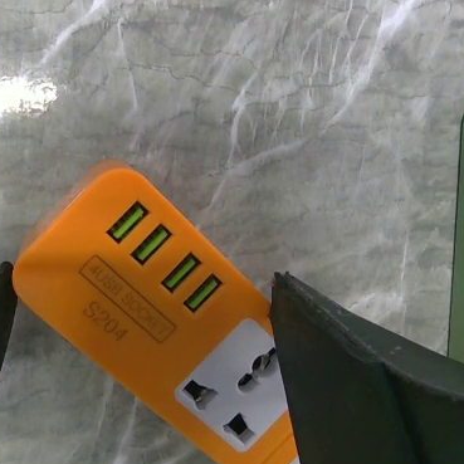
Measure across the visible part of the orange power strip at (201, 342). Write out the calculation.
True size ≈ 4.8 cm
Opposite edges: (149, 407), (251, 282)
Apparent size = sqrt((251 - 149)^2 + (407 - 282)^2) = 161 px
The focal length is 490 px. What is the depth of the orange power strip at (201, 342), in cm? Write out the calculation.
Depth = focal length * true size / apparent size = 490 * 4.8 / 161 = 14.6 cm
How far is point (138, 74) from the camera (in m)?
0.161
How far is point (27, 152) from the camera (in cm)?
15.9
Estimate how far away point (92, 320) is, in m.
0.138
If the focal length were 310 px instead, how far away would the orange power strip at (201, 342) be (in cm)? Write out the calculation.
Depth = focal length * true size / apparent size = 310 * 4.8 / 161 = 9.2 cm
